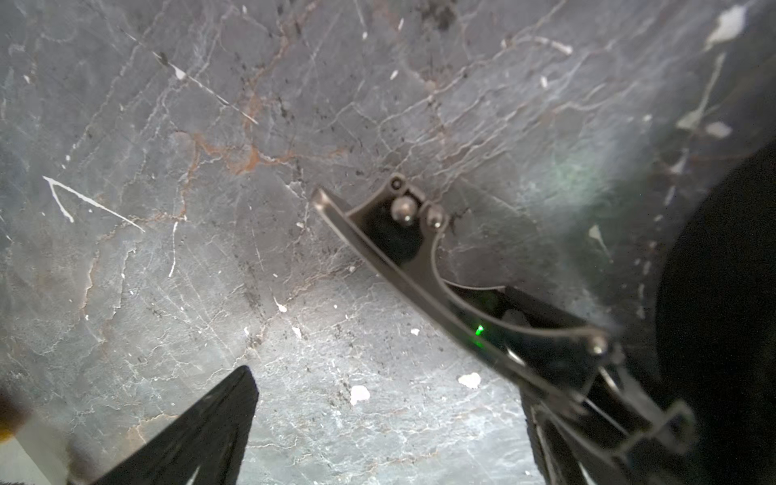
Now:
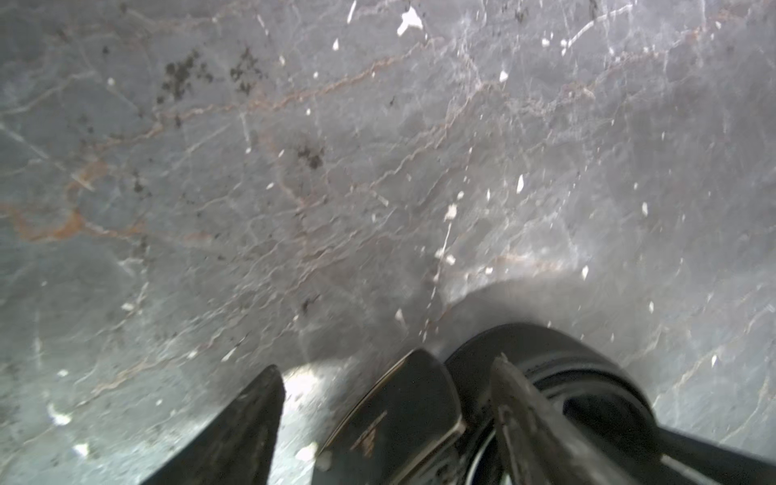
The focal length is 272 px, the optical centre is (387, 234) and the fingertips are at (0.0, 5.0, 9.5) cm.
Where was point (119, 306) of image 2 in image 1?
[294, 224]
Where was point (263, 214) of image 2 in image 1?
[391, 114]
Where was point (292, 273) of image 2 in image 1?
[432, 182]
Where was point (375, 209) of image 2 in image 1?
[546, 67]
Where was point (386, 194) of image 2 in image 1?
[566, 34]
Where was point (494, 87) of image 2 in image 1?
out of view
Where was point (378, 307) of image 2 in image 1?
[557, 221]
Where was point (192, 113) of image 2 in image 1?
[307, 12]
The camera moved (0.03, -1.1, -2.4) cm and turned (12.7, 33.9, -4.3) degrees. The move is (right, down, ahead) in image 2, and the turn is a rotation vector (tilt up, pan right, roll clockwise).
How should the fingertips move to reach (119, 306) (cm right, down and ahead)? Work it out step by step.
Match in image 1: (294, 224)
Lens distortion: small
Without the rotation = (294, 224) rotated by (-12.7, -33.9, 4.3) degrees = (22, 279)
Shift in x = 22 - 119 = -97 px
Pixels from centre = 22 - 387 = -365 px
Depth = (focal length × move right - pixels from centre × move ahead) / shift = (272 × 0.03 - (-365) × (-2.4)) / (-97) = (8.16 - 876) / (-97) = -867.84 / (-97) = 8.9 cm
Right of the camera ≈ -8.8 cm
Down from the camera ≈ 2.2 cm
Offset = (right, down, depth) - fingertips = (-8.8, 2.2, 8.9) - (0.0, 5.0, 9.5) = (-8.8, -2.8, -0.6) cm
Would closing now pinch that exact spot? no
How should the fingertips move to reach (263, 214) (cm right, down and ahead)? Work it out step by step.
Match in image 1: (391, 114)
Lens distortion: small, but non-square pixels can throw off triangulation
Estimated depth ≈ 10.0 cm
Right of the camera = (x - centre x) × depth / focal length = (263 - 387) × 10.0 / 272 = -4.6 cm
Down from the camera = (y - centre y) × depth / focal length = (214 - 234) × 10.0 / 272 = -0.7 cm
Offset = (right, down, depth) - fingertips = (-4.6, -0.7, 10.0) - (0.0, 5.0, 9.5) = (-4.6, -5.7, 0.5) cm
Would closing now pinch that exact spot? no
